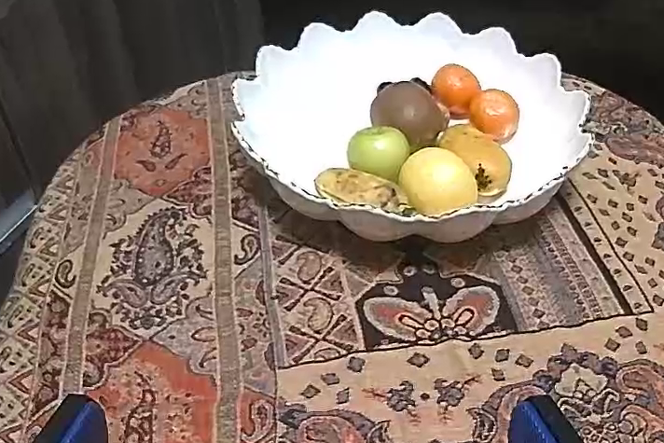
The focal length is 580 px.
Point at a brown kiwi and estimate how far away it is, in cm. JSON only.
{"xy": [408, 111], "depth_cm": 44.4}
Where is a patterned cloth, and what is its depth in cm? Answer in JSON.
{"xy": [408, 407], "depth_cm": 32.0}
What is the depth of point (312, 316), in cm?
37.4
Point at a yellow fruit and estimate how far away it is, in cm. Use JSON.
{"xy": [437, 180], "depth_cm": 37.8}
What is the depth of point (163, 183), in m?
0.482
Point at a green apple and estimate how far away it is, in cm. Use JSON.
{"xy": [377, 152], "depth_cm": 41.5}
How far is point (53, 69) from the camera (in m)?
0.546
